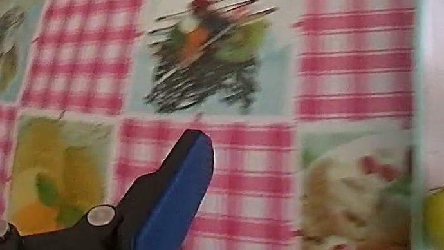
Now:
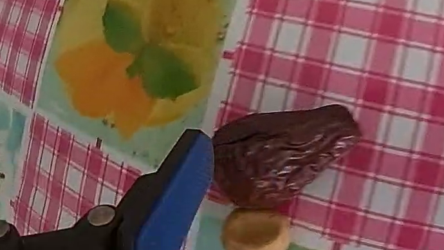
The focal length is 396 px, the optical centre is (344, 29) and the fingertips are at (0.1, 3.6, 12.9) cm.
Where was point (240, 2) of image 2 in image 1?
[109, 171]
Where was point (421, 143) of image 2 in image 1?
out of view
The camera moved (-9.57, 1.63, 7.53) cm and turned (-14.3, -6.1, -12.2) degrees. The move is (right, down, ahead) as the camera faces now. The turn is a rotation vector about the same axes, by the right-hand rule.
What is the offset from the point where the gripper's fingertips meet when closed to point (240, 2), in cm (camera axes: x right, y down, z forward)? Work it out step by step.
In image 1: (109, 171)
Lens distortion: too large to triangulate
Depth by eye ≈ 17.1 cm
Right of the camera = (x - centre x) * depth / focal length = (240 - 344) * 17.1 / 396 = -4.5 cm
Down from the camera = (y - centre y) * depth / focal length = (2 - 29) * 17.1 / 396 = -1.2 cm
Offset = (right, down, depth) - fingertips = (-4.5, -1.2, 17.1) - (0.1, 3.6, 12.9) = (-4.6, -4.8, 4.2) cm
Between the fingers? no
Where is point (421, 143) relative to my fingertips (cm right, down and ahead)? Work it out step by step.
In image 1: out of view, so can't triangulate
Depth by eye ≈ 14.5 cm
Right of the camera ≈ 3.0 cm
Down from the camera ≈ 4.4 cm
Offset = (right, down, depth) - fingertips = (3.0, 4.4, 14.5) - (0.1, 3.6, 12.9) = (2.9, 0.8, 1.6) cm
Between the fingers? maybe
